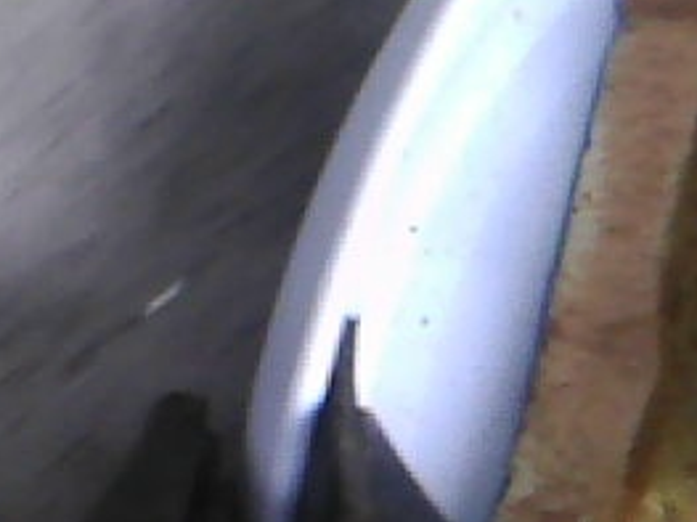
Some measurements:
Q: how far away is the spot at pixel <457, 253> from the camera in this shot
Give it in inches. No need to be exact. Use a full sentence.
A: In camera coordinates, the spot at pixel <457, 253> has a depth of 6 in.
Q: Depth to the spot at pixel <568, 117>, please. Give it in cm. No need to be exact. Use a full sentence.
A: From the lens, the spot at pixel <568, 117> is about 16 cm away.
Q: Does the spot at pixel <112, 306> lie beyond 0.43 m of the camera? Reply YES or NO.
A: NO
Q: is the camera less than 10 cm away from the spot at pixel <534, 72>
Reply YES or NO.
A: NO
